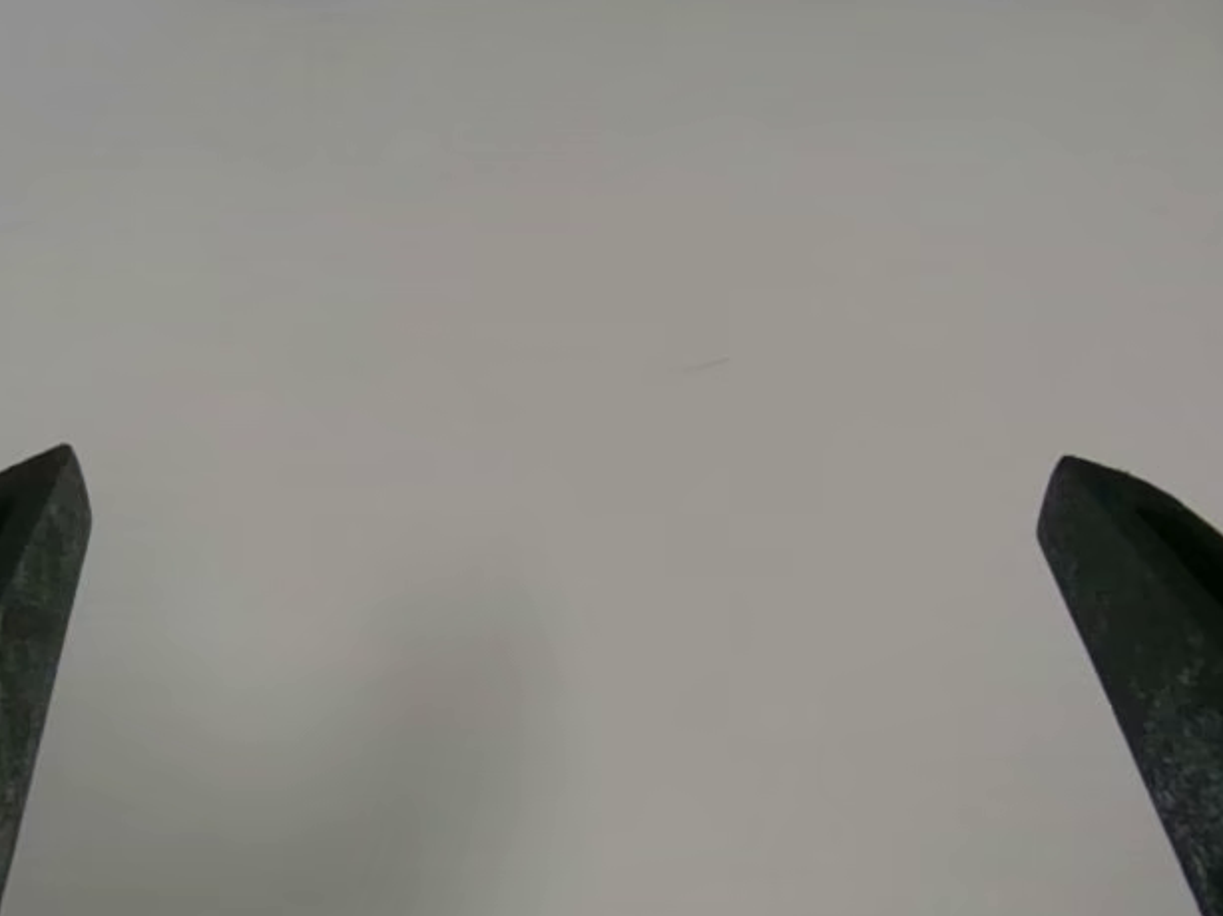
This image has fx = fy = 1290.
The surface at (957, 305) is 0 inches above the table.
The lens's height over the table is 10 inches.
